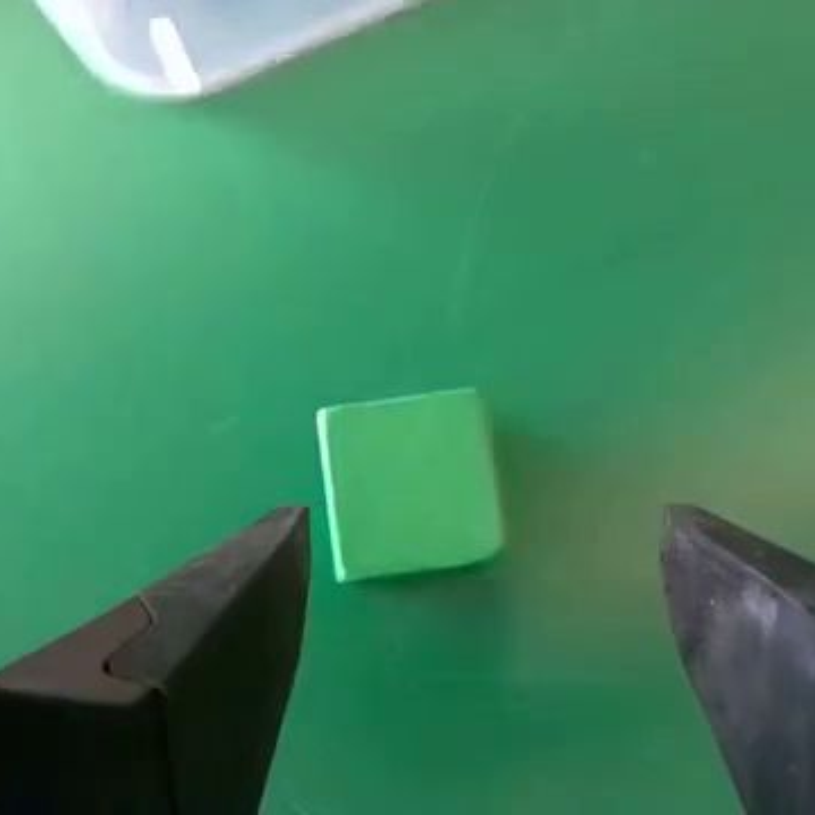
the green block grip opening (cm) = 2.8
